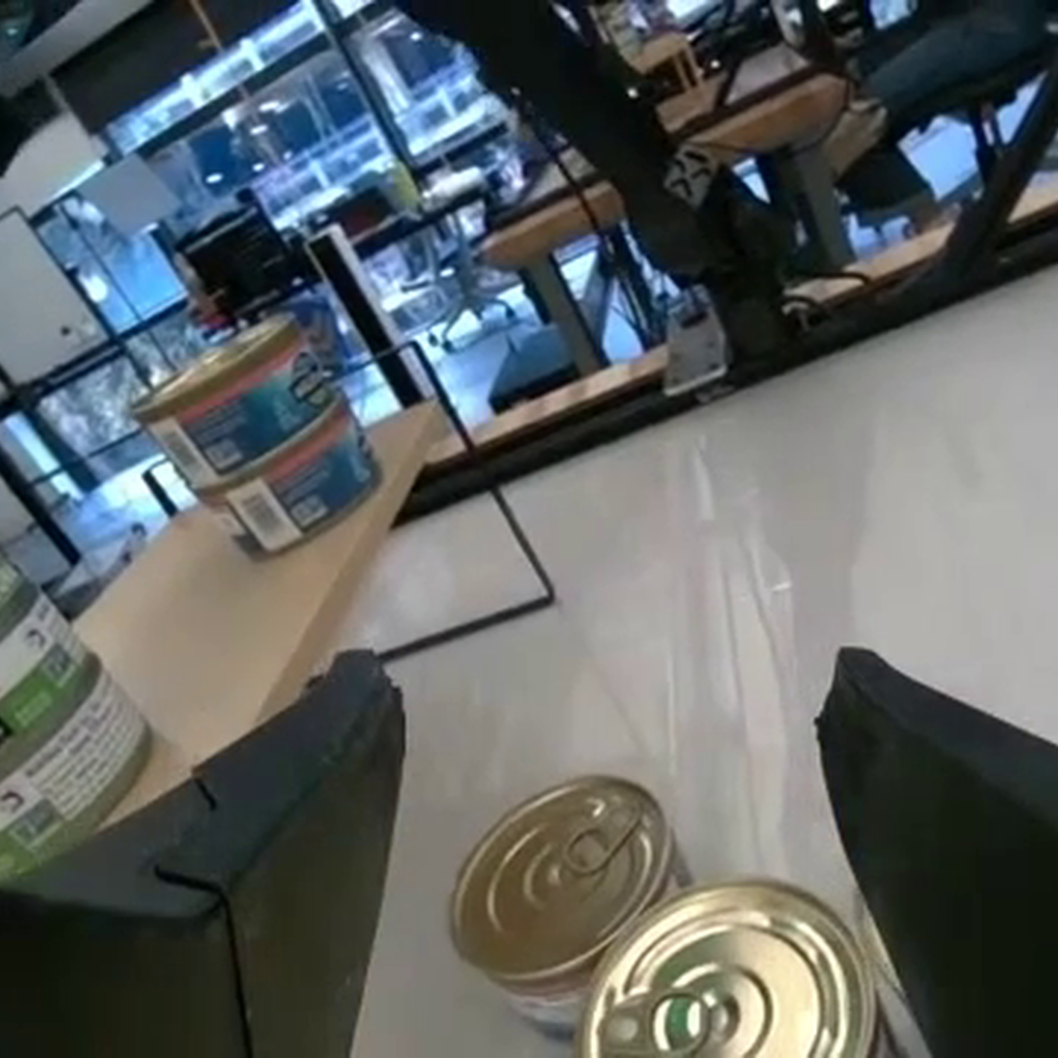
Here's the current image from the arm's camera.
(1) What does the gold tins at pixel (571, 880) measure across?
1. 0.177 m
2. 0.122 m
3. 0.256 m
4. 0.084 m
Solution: 4. 0.084 m
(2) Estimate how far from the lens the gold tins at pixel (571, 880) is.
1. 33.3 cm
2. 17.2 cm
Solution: 1. 33.3 cm
